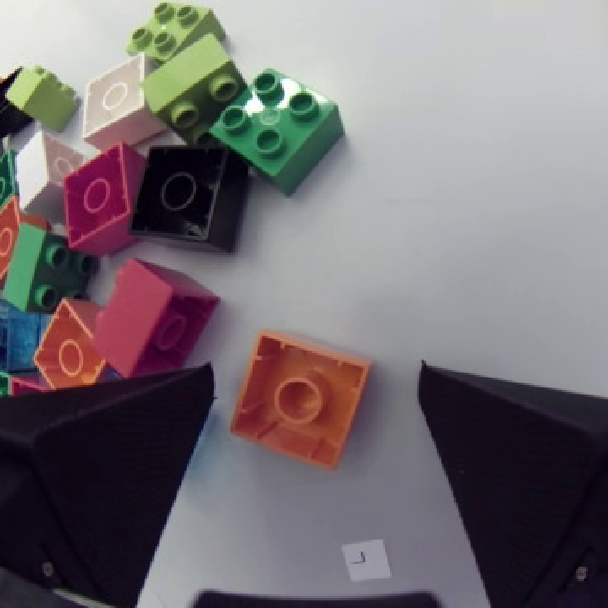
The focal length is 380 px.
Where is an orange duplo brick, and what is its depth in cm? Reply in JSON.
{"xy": [303, 387], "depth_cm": 10.4}
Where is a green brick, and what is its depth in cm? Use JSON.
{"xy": [190, 90], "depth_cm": 11.0}
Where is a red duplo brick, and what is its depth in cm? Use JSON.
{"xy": [159, 306], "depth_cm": 10.0}
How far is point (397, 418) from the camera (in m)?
0.114
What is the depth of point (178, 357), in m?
0.124
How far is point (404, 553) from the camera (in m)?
0.106
